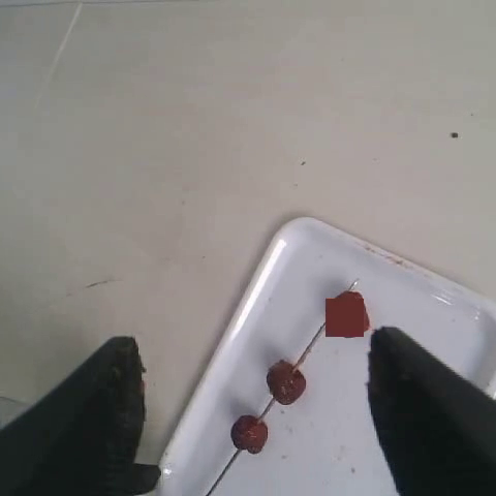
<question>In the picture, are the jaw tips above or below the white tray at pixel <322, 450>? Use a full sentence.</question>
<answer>In the picture, the jaw tips are above the white tray at pixel <322, 450>.</answer>
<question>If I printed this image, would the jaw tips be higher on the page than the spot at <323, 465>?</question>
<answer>Yes.</answer>
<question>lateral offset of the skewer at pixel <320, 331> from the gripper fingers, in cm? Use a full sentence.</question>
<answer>Laterally, the skewer at pixel <320, 331> lies away from the gripper tips by 5.5 centimetres to the right.</answer>
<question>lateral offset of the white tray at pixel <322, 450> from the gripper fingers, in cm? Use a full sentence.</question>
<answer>Laterally, the white tray at pixel <322, 450> lies away from the gripper tips by 5.2 centimetres to the right.</answer>
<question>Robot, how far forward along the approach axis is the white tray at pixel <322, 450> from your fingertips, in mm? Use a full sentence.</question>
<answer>The forward distance from the fingertips along the tool axis to the white tray at pixel <322, 450> is 168 millimetres.</answer>
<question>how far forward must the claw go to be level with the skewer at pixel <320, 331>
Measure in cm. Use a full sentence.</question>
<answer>The forward offset of the skewer at pixel <320, 331> from the gripper's fingertips along the gripper's axis is 21.9 centimetres.</answer>
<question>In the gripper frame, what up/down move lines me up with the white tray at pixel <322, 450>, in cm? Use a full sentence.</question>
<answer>The gripper's vertical error to the white tray at pixel <322, 450>, expressed in its own frame, is 18.6 centimetres down.</answer>
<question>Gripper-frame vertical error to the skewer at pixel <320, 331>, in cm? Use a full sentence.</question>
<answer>The up/down move of the end effector in its own frame that lines it up with the skewer at pixel <320, 331> is 12.6 centimetres down.</answer>
